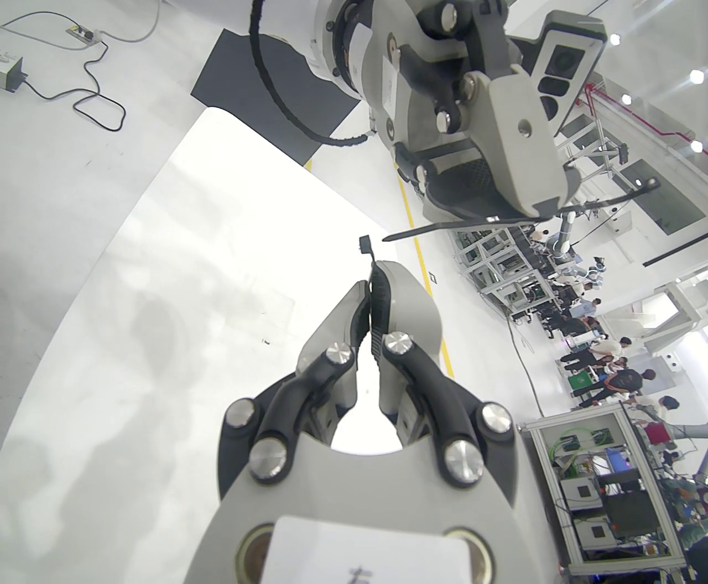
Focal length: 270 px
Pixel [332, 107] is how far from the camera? about 144.5 cm
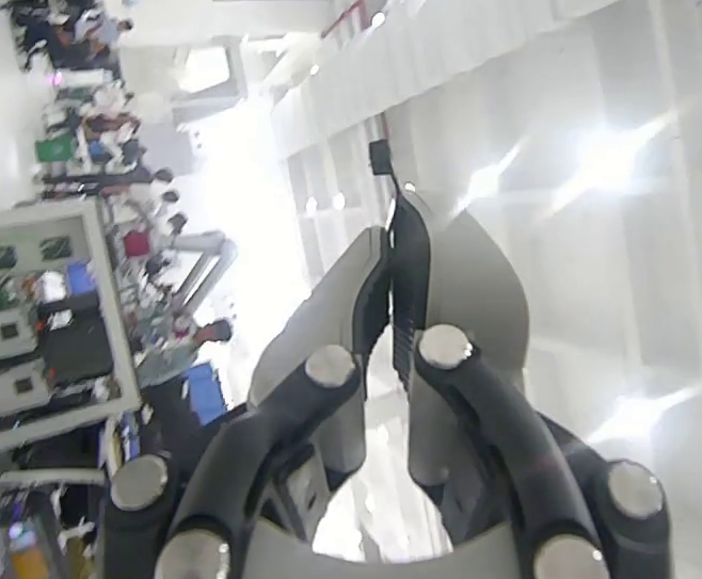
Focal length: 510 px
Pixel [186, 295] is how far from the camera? about 378.1 cm
